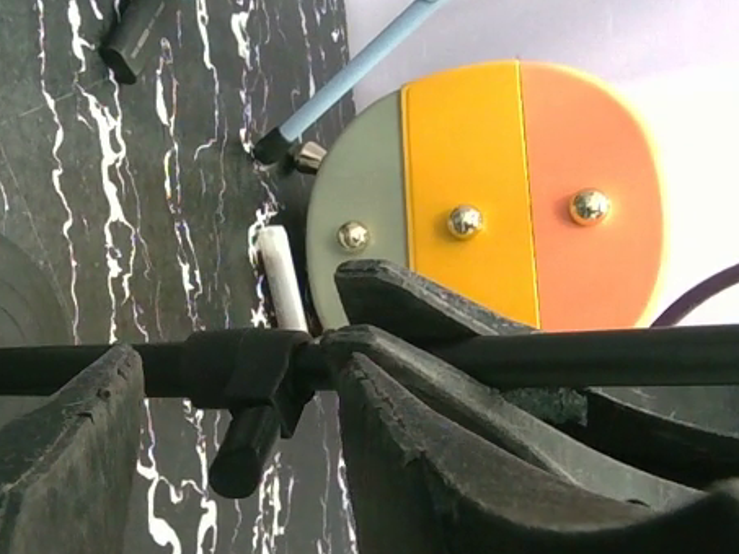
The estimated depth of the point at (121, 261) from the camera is 13 in.
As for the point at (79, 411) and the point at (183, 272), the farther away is the point at (183, 272).
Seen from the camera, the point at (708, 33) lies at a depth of 26 in.
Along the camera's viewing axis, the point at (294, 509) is 20 in out.
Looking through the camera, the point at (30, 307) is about 11 in away.
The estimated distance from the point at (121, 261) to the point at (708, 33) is 22 in.
